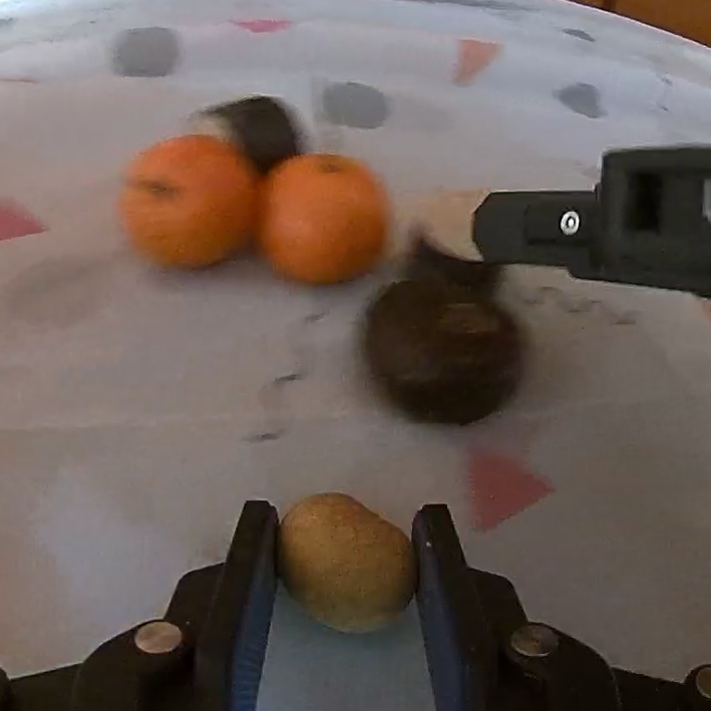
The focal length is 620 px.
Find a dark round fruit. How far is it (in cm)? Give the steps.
Pixel: (444, 353)
Endpoints: (365, 317), (516, 390)
Apparent size = √((516 − 365)² + (390 − 317)²) = 168 px
True size ≈ 4.1 cm
Distance = focal length × true size / apparent size = 620 × 4.1 / 168 = 15.1 cm
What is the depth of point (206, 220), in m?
0.159
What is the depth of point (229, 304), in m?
0.170
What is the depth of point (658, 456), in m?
0.161
